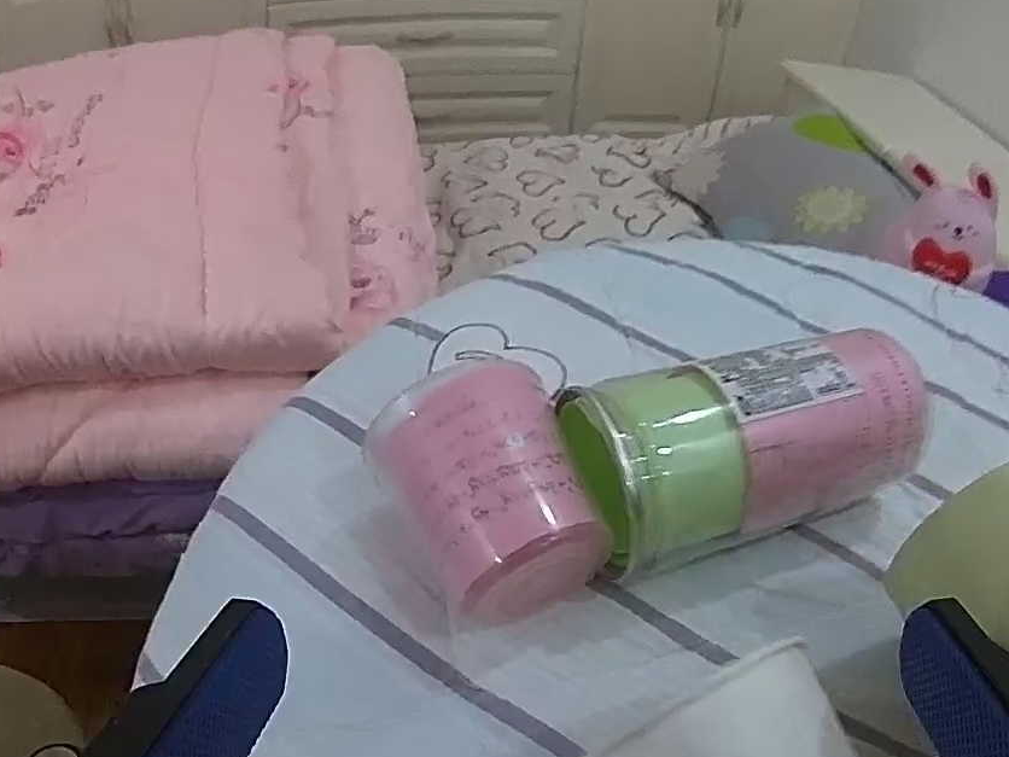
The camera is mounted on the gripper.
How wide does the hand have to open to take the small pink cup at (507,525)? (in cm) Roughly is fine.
~5 centimeters
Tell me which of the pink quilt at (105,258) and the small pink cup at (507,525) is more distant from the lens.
the pink quilt
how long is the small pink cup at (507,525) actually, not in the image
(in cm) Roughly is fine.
~8 centimeters
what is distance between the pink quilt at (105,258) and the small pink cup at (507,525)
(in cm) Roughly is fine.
~65 centimeters
